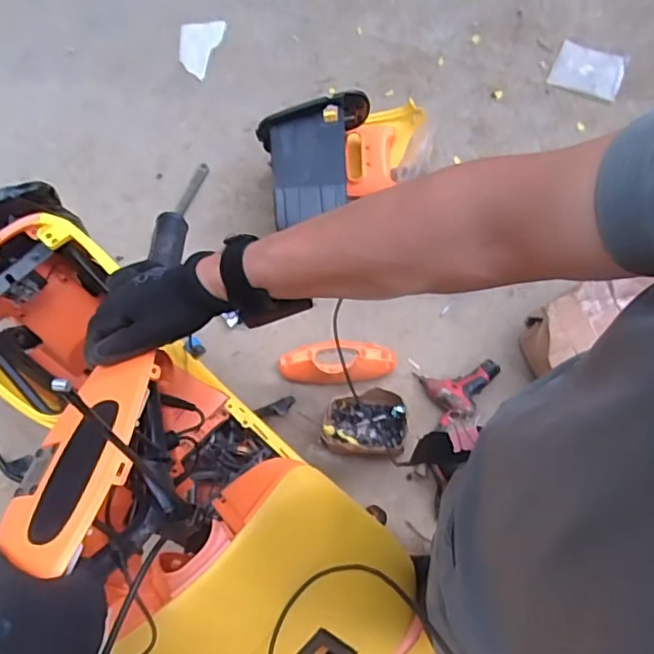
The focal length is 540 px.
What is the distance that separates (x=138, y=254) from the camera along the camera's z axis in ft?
5.502

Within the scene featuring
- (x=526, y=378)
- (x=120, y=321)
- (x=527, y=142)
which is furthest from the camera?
(x=527, y=142)

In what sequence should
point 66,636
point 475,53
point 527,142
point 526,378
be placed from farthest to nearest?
1. point 475,53
2. point 527,142
3. point 526,378
4. point 66,636

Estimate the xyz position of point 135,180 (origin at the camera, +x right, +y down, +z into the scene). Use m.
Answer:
(-0.608, -0.457, 1.779)

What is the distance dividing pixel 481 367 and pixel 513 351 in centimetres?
9.5

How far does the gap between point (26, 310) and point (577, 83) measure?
174.7 cm

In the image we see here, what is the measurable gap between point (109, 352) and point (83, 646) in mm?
231

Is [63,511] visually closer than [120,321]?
Yes

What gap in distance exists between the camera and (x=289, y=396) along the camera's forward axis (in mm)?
1488

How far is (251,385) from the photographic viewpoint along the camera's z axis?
4.775 feet

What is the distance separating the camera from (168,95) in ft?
6.244

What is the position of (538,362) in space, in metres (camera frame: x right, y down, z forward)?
(0.534, 0.094, 1.355)

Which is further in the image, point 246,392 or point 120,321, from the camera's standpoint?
point 246,392

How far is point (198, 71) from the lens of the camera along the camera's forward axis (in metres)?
1.930

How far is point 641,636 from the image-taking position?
20.2 cm

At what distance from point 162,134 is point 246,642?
1.690 metres

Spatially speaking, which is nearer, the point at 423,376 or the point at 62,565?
the point at 62,565

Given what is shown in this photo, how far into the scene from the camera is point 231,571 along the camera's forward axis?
49.7 cm

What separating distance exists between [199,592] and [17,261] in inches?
29.85

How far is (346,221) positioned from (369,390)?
103.5cm

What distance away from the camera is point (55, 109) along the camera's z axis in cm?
174.6

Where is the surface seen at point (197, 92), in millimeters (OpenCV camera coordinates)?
(-436, -785, 1908)

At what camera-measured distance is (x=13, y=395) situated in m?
0.891
